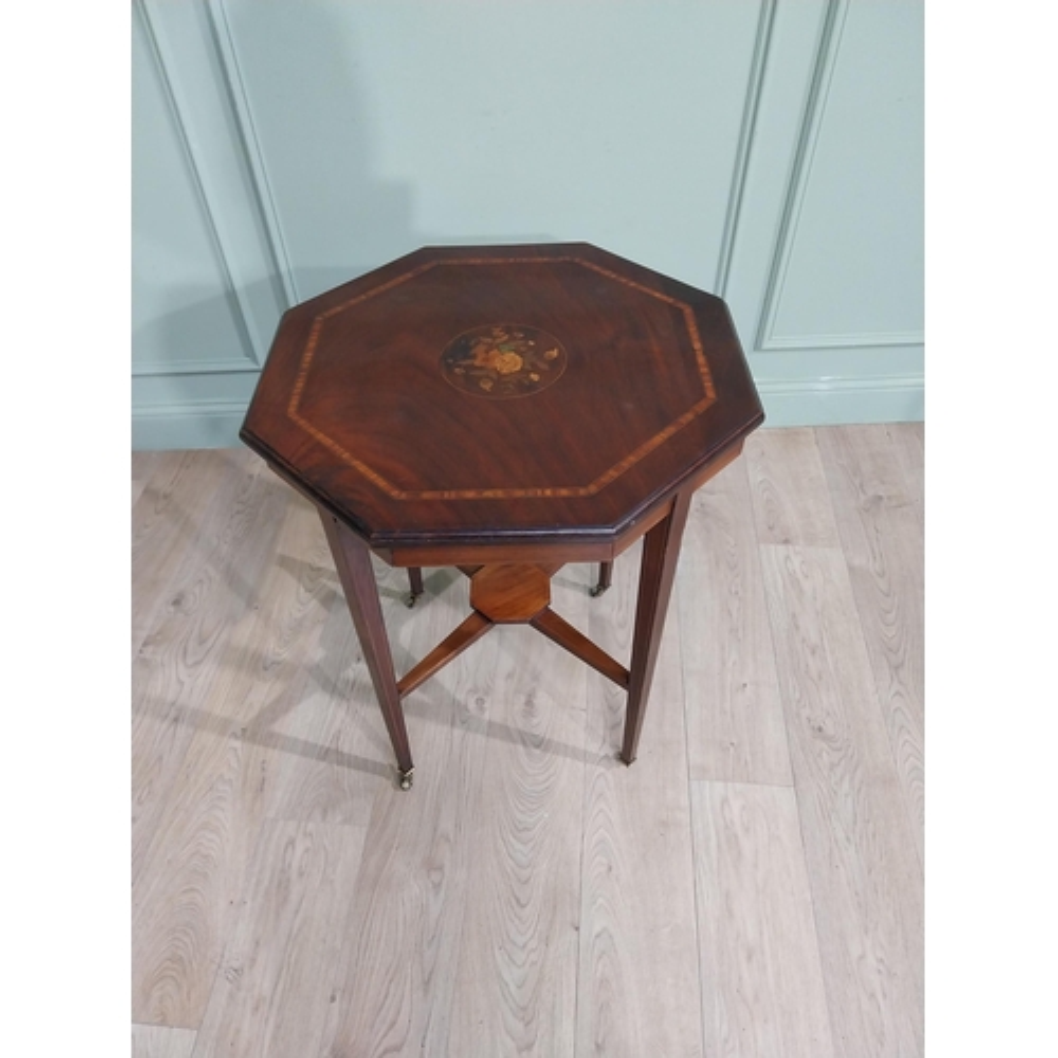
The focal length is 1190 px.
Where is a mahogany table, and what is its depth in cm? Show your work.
Location: (502, 439)
Edge pixels: (257, 451), (760, 417)
Apparent size = sqrt((760 - 257)^2 + (451 - 417)^2) = 504 px
Physical size ≈ 65.0 cm
Depth = focal length * physical size / apparent size = 1190 * 65.0 / 504 = 153.5 cm
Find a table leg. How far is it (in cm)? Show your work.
Location: (371, 631)
Edge pixels: (324, 511), (409, 786)
Apparent size = sqrt((409 - 324)^2 + (786 - 511)^2) = 288 px
Physical size ≈ 38.1 cm
Depth = focal length * physical size / apparent size = 1190 * 38.1 / 288 = 157.4 cm
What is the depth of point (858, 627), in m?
2.115
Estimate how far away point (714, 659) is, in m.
2.075
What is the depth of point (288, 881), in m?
1.808
